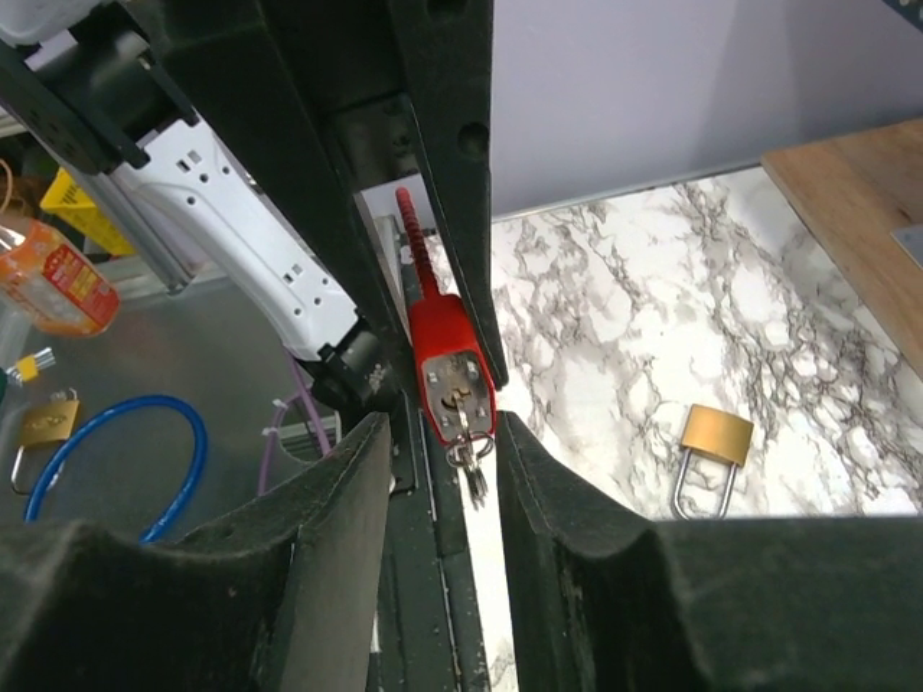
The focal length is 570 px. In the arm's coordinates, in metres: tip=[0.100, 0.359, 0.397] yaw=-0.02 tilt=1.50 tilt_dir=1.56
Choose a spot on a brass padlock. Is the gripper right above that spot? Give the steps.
Brass padlock: pixel (716, 433)
Going straight down, the gripper lands at: (444, 431)
Error right in the image ~ 0.193 m
Error up in the image ~ 0.171 m
Image right, in the arm's axes = (cos(yaw), sin(yaw)) = (cos(-0.02), sin(-0.02)) = (1.000, -0.020)
Image up, in the arm's axes = (-sin(yaw), cos(yaw)) = (0.020, 1.000)
Move = error right * image right + error up * image up = 0.193 * (1.000, -0.020) + 0.171 * (0.020, 1.000) = (0.196, 0.167) m
Goal = tip + move = (0.100, 0.359) + (0.196, 0.167) = (0.296, 0.526) m
Distance to move = sqrt(0.196**2 + 0.167**2) = 0.257 m
Lined up (within 0.02 m)? 0.257 >= 0.02, so no
